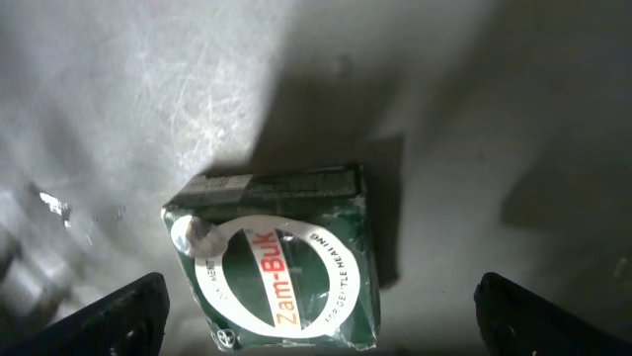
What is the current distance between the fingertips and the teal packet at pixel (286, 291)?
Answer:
13 millimetres
